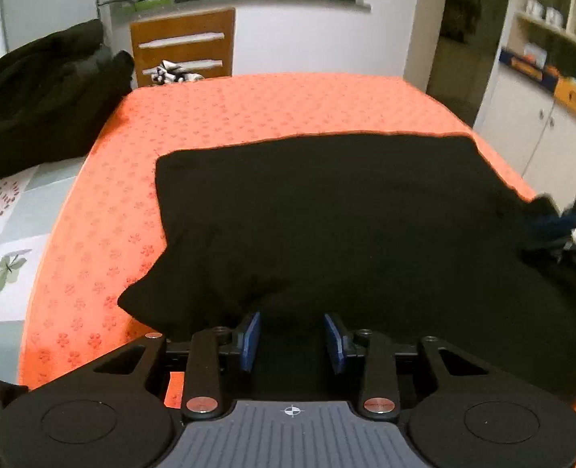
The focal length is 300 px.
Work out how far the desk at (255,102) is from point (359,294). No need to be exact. 380 mm.
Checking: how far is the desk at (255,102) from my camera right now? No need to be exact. 448 mm.
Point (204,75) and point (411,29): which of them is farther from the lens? Point (411,29).
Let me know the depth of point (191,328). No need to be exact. 156 mm.
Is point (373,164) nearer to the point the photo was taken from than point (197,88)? Yes.
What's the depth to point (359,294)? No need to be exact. 174 mm.
